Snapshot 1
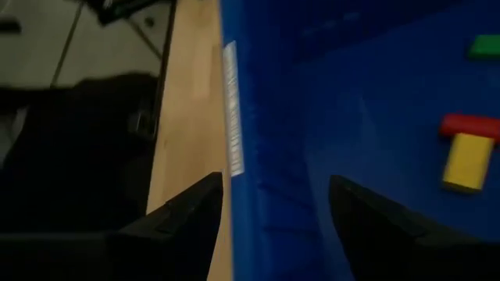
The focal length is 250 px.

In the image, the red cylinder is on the right.
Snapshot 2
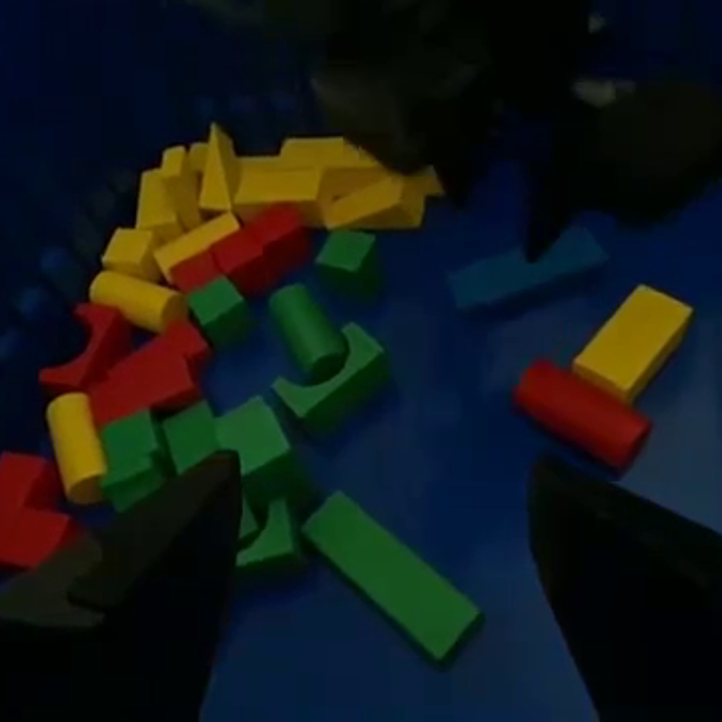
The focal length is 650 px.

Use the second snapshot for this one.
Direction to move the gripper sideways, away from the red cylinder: left.
